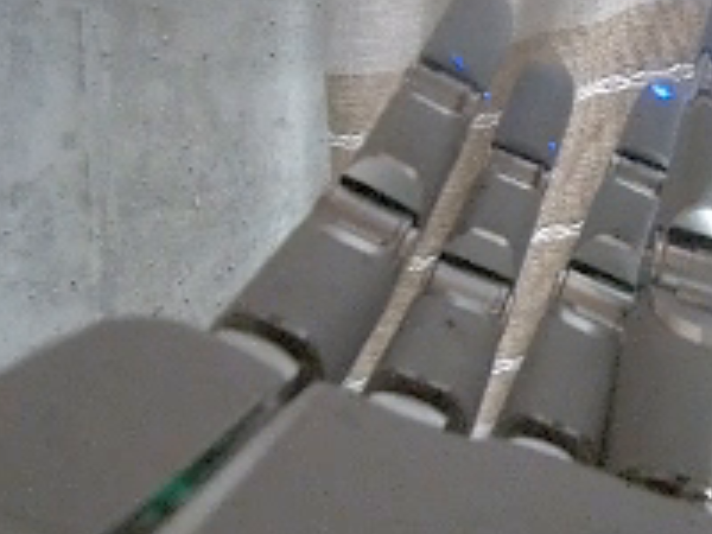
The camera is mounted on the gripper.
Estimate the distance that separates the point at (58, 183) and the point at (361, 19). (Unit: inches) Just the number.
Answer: 10.5
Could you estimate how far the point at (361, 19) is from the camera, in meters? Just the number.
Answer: 0.731
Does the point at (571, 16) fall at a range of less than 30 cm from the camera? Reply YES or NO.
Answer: NO
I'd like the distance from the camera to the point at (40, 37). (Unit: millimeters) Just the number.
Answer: 604
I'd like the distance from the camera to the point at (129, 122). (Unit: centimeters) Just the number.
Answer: 67.0
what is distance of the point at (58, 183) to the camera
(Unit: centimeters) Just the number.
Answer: 63.2
